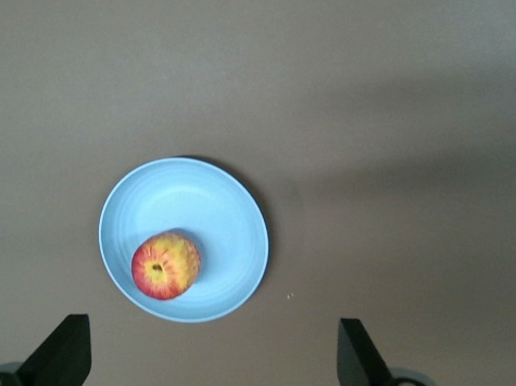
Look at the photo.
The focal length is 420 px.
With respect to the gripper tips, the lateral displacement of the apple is 6.9 cm to the left.
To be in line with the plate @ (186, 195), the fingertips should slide 5.4 cm to the left.
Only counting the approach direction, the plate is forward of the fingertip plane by 32.8 cm.
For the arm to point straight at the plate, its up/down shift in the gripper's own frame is 1.9 cm up.
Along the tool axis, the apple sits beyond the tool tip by 27.9 cm.
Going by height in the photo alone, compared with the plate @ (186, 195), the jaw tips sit lower.
